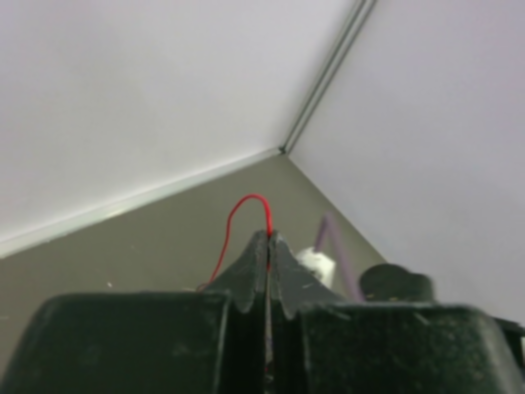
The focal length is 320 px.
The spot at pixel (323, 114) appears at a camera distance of 82.5cm.
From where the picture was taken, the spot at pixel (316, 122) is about 84.9cm away.
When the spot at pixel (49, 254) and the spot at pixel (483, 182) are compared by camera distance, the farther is the spot at pixel (483, 182).
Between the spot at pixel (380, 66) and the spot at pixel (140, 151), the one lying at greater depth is the spot at pixel (380, 66).
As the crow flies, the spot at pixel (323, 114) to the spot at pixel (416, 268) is 45.0cm.
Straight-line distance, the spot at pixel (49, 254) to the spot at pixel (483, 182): 79.4cm.
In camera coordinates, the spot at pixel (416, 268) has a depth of 78.6cm.
